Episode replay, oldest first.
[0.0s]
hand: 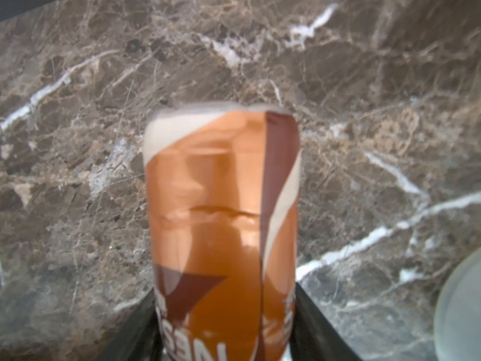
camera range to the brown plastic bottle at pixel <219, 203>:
5.4 cm.
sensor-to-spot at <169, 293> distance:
6.0 cm.
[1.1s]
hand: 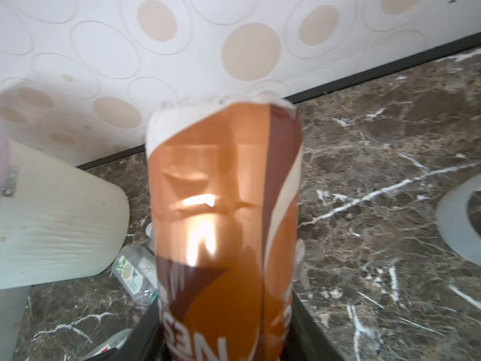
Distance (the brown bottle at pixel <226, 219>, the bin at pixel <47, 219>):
41.4 cm.
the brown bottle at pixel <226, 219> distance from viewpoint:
5.3 cm.
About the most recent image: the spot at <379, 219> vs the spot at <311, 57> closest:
The spot at <379, 219>.
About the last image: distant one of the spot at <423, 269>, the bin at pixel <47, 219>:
The bin at pixel <47, 219>.
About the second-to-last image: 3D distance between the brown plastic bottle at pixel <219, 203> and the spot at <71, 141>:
12.5 cm.
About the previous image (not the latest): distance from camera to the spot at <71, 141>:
12.1 cm.
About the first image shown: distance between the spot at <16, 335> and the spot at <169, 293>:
15.9 cm.
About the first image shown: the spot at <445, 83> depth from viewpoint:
11.2 cm.
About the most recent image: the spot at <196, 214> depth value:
5.4 cm.
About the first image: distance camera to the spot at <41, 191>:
12.3 cm.
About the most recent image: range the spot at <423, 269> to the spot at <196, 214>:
33.7 cm.
